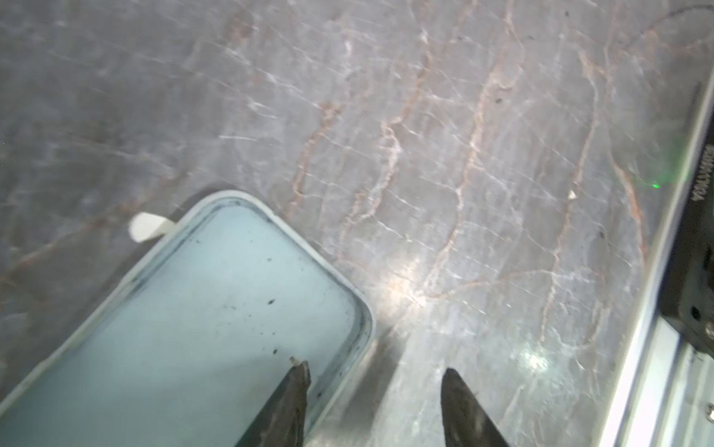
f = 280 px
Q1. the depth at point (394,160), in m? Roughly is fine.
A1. I'd estimate 0.12 m.

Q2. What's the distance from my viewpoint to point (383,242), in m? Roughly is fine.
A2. It's roughly 0.12 m from the lens.

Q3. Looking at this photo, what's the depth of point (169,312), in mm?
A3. Roughly 96 mm from the viewpoint.

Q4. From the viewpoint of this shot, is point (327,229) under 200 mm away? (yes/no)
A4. Yes

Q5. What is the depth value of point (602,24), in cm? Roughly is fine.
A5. 16 cm or so.

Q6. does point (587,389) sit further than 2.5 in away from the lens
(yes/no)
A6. Yes

